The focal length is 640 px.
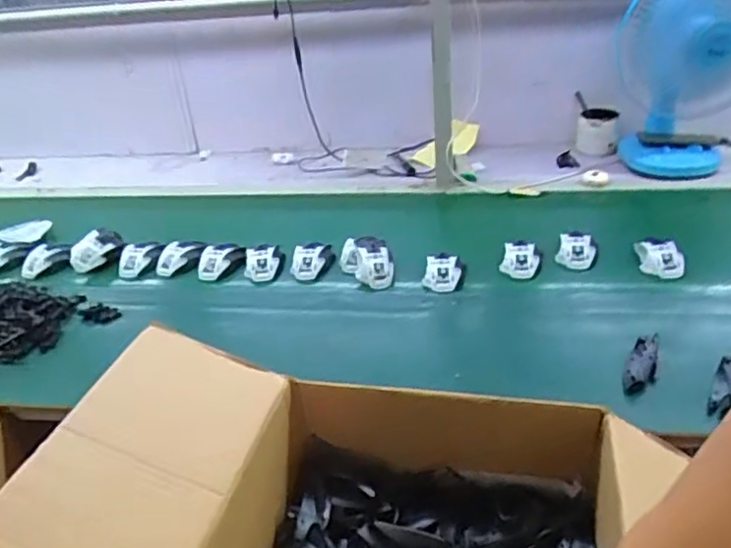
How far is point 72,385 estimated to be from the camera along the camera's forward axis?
0.995 meters

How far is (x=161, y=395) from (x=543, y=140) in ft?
4.399

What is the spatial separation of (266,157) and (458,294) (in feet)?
2.937

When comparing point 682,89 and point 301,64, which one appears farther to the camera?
point 301,64

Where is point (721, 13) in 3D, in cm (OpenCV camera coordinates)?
(74.8, -54.8, 132.8)

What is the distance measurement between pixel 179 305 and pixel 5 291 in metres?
0.286

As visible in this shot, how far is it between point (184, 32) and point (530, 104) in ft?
3.014

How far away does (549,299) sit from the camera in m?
1.095

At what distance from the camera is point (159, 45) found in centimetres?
165.7

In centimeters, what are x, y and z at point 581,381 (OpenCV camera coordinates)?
(34.8, 17.2, 102.8)

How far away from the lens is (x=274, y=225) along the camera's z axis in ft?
4.902

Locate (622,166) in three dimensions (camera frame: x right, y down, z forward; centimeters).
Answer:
(61.7, -25.8, 152.6)

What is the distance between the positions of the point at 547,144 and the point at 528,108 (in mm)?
110

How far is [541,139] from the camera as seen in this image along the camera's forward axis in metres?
1.715

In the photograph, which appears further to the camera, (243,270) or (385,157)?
(385,157)

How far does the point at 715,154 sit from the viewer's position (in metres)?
1.464

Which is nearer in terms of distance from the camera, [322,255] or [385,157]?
[322,255]

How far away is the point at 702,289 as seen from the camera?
1104 millimetres

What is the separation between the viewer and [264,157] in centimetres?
179.1

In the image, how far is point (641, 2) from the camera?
1344 mm

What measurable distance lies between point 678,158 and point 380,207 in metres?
0.708

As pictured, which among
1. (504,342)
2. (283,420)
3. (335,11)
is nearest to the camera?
(283,420)

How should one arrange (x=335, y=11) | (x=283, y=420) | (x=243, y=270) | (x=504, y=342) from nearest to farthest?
(x=283, y=420) < (x=504, y=342) < (x=243, y=270) < (x=335, y=11)
